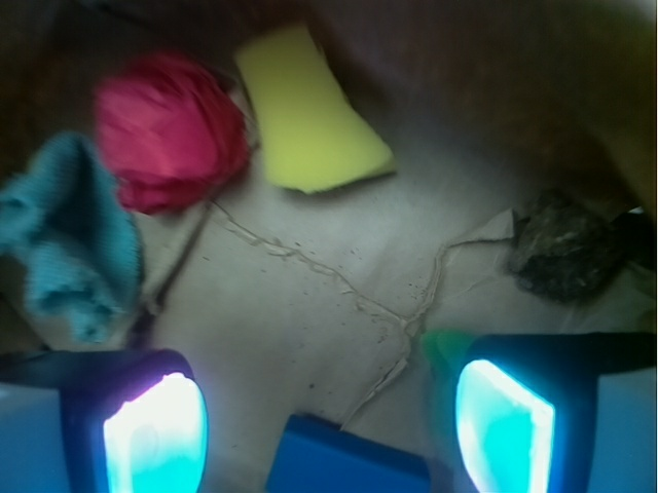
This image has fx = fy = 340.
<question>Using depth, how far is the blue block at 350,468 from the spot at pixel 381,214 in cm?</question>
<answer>around 10.4 centimeters</answer>
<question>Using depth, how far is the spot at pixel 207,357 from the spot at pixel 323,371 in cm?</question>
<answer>around 5.4 centimeters</answer>
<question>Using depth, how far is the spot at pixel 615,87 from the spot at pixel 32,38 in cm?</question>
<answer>around 21.4 centimeters</answer>
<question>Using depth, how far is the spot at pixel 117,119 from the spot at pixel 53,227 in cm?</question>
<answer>around 5.1 centimeters</answer>
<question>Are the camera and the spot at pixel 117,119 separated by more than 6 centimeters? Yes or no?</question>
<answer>yes</answer>
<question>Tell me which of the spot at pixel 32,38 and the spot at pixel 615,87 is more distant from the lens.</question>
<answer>the spot at pixel 32,38</answer>
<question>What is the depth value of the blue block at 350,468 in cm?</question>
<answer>around 13.0 centimeters</answer>
